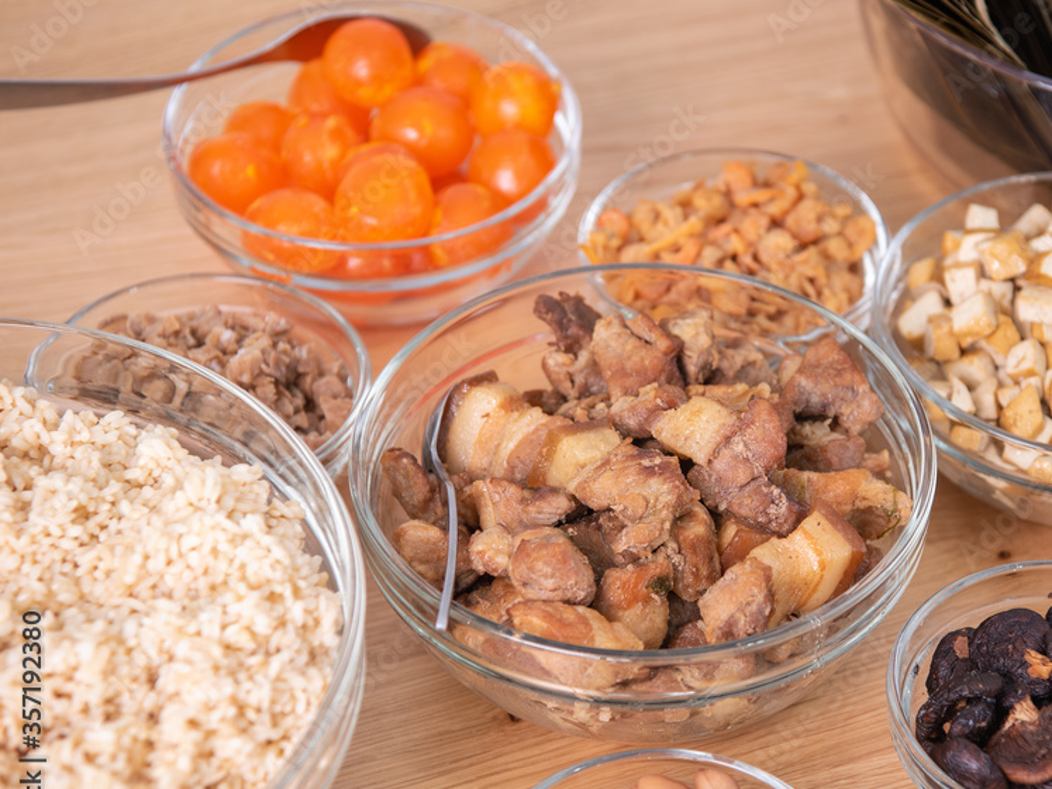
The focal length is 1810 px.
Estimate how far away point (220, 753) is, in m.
0.475
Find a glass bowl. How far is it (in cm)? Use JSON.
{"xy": [656, 675], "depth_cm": 51.8}
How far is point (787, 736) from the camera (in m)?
0.575
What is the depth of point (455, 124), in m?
0.703
